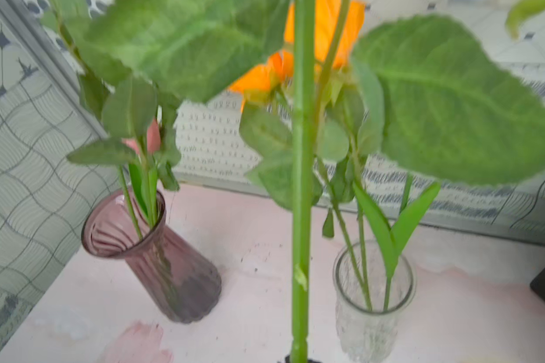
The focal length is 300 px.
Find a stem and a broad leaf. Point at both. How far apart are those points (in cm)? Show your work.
Stem: at (304, 117), depth ~ 7.2 cm
Broad leaf: at (471, 130), depth ~ 6.2 cm
Gap across the image ~ 3.5 cm
Depth gap = 7.2 - 6.2 = 1.0 cm
Distance = sqrt(gap across the image**2 + depth gap**2) = sqrt(3.5**2 + 1.0**2) = 3.6 cm
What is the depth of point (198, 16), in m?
0.07
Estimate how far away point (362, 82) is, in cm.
6.9
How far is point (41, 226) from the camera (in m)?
0.58
